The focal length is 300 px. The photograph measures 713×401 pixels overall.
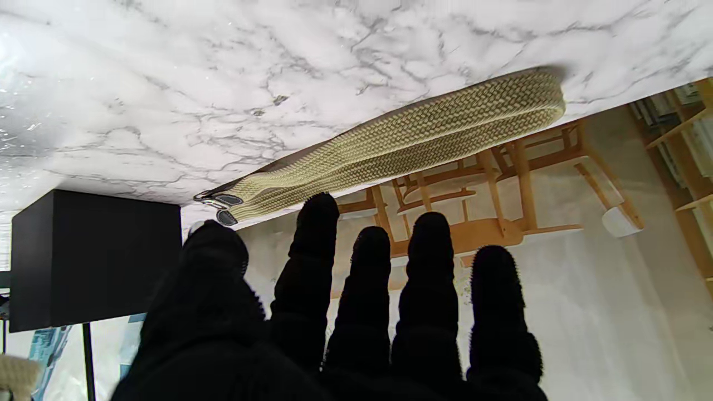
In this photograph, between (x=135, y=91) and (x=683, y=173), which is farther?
(x=683, y=173)

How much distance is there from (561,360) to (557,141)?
376 millimetres

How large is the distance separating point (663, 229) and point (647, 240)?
29 millimetres

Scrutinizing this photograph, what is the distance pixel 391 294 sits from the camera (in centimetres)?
60.2

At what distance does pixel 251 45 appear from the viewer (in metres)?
0.18

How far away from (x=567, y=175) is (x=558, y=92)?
1.200 ft

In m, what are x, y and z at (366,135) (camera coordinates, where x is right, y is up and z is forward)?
(0.016, 0.075, 0.293)

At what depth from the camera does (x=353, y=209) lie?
2.222 ft

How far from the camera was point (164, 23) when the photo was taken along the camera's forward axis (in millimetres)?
154

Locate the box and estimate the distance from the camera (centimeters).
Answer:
[94, 255], 34.5 centimeters

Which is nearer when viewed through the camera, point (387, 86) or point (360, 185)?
point (387, 86)

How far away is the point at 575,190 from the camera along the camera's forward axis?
0.53m

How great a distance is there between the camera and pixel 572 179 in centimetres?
53.8

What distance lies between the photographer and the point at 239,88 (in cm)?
21.4

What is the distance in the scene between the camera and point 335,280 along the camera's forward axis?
0.66m

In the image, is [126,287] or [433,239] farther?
[126,287]

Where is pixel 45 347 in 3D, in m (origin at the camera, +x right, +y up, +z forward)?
(-2.124, -0.933, 2.078)
